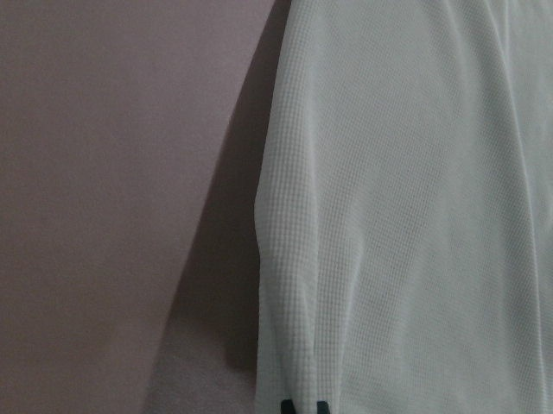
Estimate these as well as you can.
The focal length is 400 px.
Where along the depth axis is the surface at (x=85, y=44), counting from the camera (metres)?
Around 0.162m
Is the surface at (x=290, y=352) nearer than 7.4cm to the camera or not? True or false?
False
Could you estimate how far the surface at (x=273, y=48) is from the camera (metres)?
Around 0.206m
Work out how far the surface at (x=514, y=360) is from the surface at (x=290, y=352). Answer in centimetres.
Around 22.7cm
